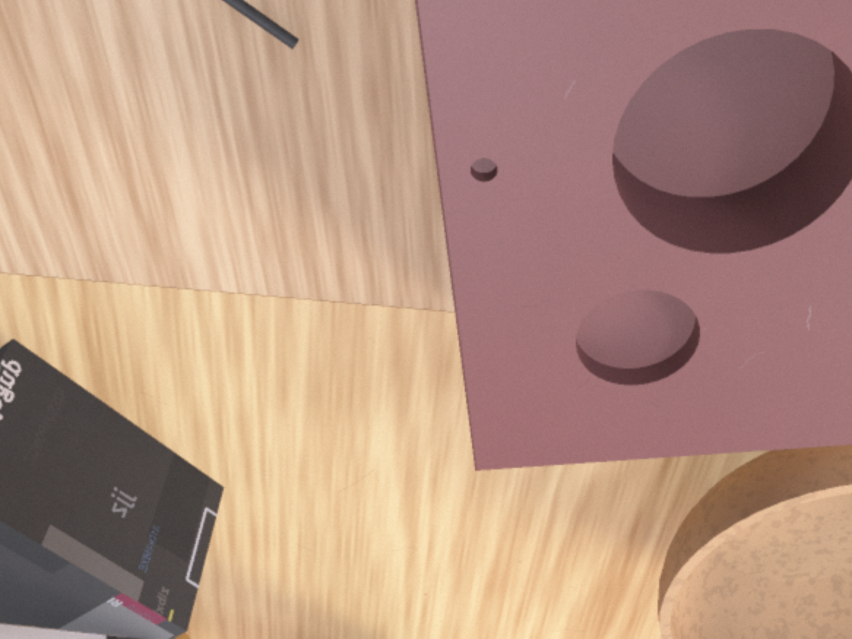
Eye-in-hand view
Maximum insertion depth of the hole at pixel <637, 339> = 0.6 cm
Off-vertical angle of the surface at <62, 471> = 0 deg
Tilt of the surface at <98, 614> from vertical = 90 deg
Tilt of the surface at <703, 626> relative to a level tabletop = 64 deg
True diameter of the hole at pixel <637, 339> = 2.8 cm
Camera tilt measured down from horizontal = 51 deg
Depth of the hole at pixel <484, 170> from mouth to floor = 0.3 cm
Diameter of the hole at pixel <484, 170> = 0.5 cm
